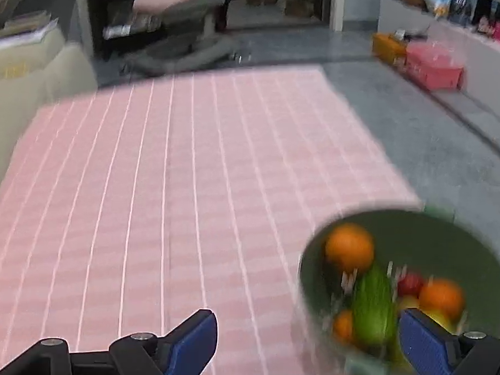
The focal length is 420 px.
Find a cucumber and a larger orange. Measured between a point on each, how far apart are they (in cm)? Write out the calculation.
Cucumber: pixel (375, 317), depth ≈ 30.2 cm
Larger orange: pixel (350, 244), depth ≈ 38.0 cm
Difference in the image plane ≈ 5.1 cm
Depth difference = 38.0 − 30.2 = 7.8 cm
Total distance = √(difference in the image plane² + depth difference²) = √(5.1² + 7.8²) = 9.3 cm
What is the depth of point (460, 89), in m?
2.019
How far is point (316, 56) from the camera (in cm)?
229.9
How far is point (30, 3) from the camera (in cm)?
190.8
